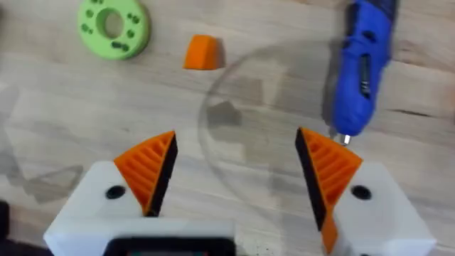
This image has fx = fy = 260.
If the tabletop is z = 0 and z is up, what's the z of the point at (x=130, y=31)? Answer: Relative to the tabletop, the height of the point at (x=130, y=31) is 0.015 m.
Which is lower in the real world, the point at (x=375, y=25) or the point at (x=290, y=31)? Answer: The one that's lower is the point at (x=290, y=31).
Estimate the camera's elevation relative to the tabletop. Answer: The lens's height over the tabletop is 0.353 m.
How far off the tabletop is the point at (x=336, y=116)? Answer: The point at (x=336, y=116) is 0.033 m above the tabletop.
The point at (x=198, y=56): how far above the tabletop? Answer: The point at (x=198, y=56) is 0.077 m above the tabletop.
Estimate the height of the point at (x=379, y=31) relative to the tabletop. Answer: The point at (x=379, y=31) is 0.038 m above the tabletop.
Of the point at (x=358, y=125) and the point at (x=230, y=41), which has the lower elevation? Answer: Of the point at (x=358, y=125) and the point at (x=230, y=41), the point at (x=230, y=41) is lower.
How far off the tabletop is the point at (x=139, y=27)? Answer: The point at (x=139, y=27) is 0.020 m above the tabletop.
